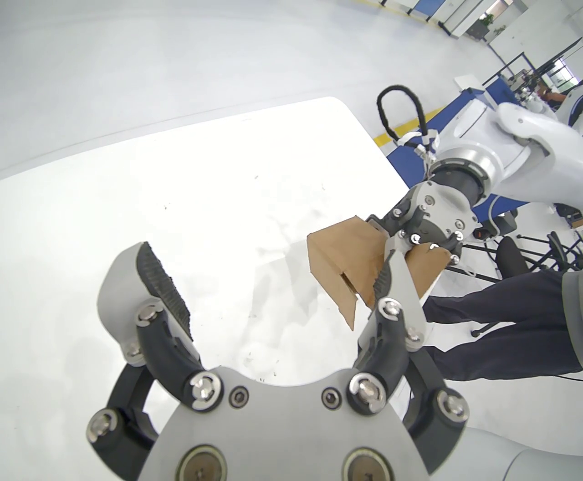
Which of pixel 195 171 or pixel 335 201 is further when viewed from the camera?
pixel 335 201

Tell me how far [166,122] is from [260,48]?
1.172m

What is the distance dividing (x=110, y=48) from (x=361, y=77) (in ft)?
7.316

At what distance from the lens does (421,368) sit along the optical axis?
79 mm

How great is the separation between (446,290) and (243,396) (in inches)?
81.14

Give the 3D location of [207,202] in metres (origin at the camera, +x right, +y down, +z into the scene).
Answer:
(-0.130, -0.074, 0.371)

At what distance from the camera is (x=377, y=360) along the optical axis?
7.0 centimetres

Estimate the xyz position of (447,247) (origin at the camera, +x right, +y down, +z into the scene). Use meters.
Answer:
(0.166, 0.002, 0.215)

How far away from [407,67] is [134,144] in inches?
160.17

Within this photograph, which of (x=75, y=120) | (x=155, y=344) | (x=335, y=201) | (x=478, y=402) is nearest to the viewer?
(x=155, y=344)

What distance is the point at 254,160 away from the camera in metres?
0.444

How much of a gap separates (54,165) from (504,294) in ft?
4.442

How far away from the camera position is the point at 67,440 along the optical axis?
208 mm

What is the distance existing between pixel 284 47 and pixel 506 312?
2432 mm

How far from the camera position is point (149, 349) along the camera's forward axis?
7.0 cm

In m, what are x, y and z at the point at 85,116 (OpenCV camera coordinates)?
(-0.945, -0.618, 0.968)

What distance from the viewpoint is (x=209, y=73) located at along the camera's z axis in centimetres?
138.4

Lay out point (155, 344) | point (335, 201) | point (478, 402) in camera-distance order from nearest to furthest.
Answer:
point (155, 344) < point (335, 201) < point (478, 402)

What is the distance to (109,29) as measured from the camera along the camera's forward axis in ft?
3.818

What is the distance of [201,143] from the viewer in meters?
0.403

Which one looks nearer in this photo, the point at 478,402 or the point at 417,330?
the point at 417,330

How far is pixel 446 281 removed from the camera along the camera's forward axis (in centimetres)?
168.1

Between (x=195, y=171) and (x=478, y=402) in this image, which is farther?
(x=478, y=402)
